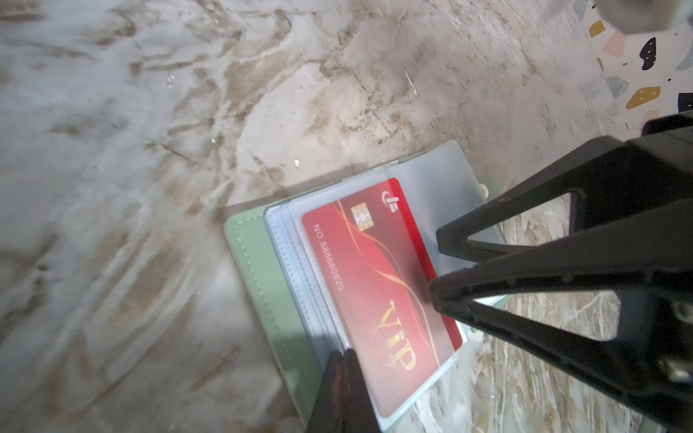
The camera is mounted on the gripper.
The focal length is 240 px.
(1) How far away from the viewer does the mint card holder at pixel (258,270) sit?
Solution: around 9.3 cm
(2) Can you tell if the spot at pixel (67,236) is closer to the camera than the spot at pixel (373,64)?
Solution: yes
(3) Compute the depth of the counter at pixel (131,131) in camera coordinates.
Solution: around 9.1 cm
